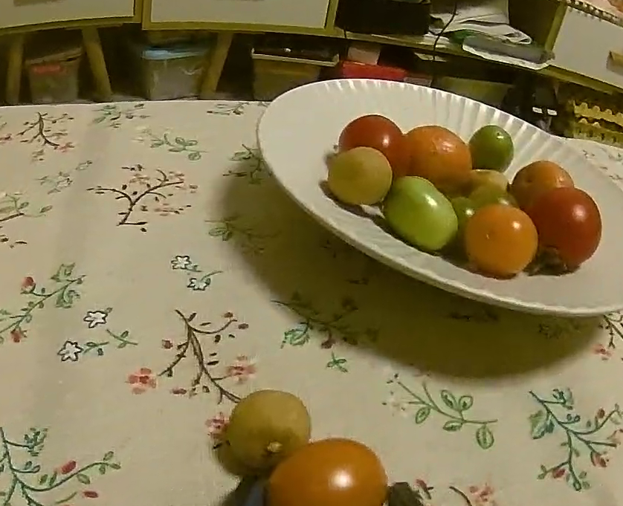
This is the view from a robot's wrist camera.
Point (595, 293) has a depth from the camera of 8.4 in.
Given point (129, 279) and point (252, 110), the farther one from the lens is point (252, 110).
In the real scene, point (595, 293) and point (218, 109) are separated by 10.1 in, point to point.
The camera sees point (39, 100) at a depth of 44.2 in.
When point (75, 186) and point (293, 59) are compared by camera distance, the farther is point (293, 59).
